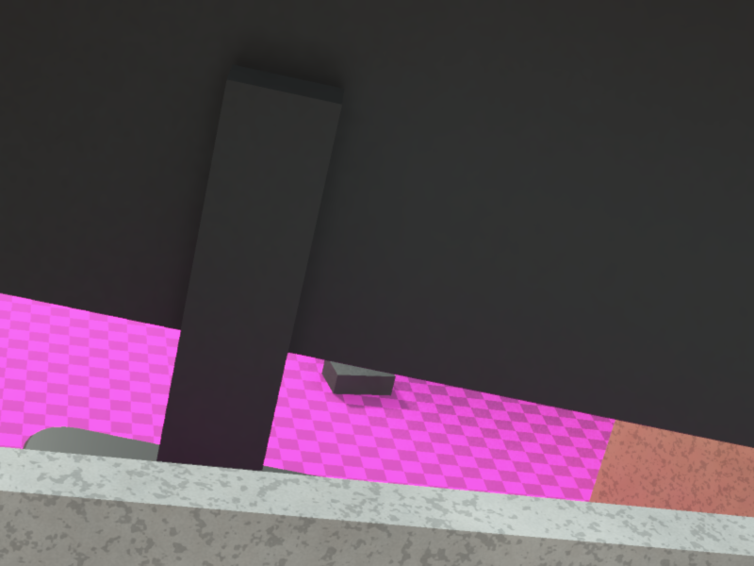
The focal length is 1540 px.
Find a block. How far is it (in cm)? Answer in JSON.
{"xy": [356, 379], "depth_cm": 105.7}
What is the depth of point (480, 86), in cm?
74.4
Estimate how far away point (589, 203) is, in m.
0.768
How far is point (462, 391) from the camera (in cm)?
110.1
